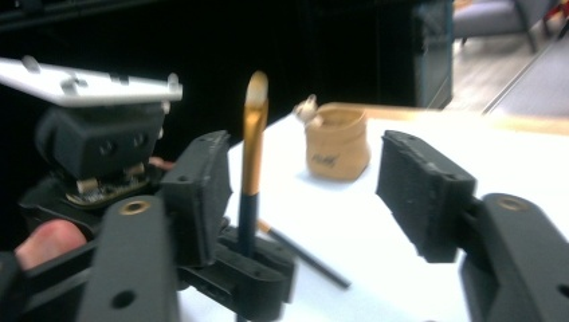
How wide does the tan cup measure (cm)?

7.4 cm

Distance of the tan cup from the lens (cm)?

34.1 cm

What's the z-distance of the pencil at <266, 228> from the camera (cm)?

32.2 cm

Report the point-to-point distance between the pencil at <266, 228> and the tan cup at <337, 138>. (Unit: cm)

13.1 cm

